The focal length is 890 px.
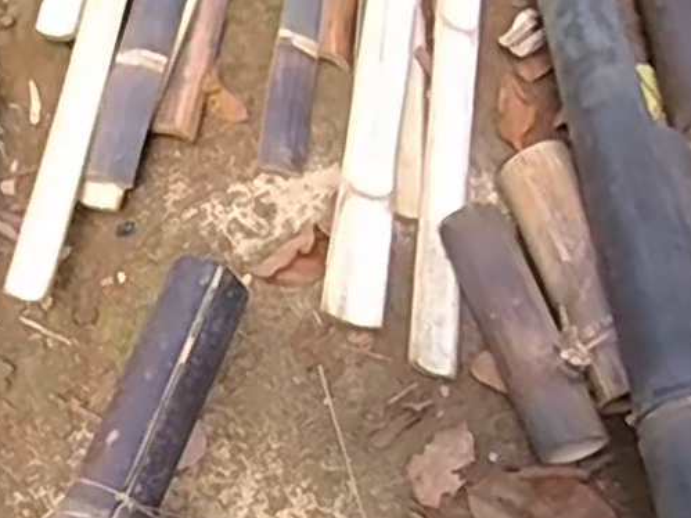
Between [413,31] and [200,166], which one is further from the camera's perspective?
[413,31]

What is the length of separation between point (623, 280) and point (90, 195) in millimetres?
463

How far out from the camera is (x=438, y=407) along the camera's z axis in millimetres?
786

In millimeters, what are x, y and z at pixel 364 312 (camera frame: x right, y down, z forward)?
(15, 49, 800)

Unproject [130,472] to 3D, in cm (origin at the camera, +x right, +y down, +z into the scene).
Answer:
(-13.9, 13.8, 55.3)

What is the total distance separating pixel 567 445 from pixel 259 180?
377 millimetres

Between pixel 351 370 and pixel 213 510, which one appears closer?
pixel 213 510

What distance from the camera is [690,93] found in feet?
3.069

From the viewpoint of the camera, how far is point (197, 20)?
935 mm

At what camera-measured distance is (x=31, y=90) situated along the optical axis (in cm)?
91.2

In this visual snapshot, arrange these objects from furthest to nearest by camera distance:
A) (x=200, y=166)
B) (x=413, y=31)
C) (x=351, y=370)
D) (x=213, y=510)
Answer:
(x=413, y=31) → (x=200, y=166) → (x=351, y=370) → (x=213, y=510)

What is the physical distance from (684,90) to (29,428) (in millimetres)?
700

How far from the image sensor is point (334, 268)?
2.672ft

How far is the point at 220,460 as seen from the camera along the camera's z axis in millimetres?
736

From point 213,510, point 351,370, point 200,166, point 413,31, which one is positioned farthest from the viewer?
point 413,31

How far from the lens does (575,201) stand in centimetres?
82.7

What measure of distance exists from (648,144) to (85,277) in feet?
1.675

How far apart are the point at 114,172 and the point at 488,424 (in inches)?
15.93

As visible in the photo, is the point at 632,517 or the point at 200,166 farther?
the point at 200,166

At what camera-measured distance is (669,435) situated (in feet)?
2.112

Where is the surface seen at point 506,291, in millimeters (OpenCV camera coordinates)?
(134, 31, 789)

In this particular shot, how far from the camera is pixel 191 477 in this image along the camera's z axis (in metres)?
0.725

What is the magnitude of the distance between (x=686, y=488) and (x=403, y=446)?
0.225 m
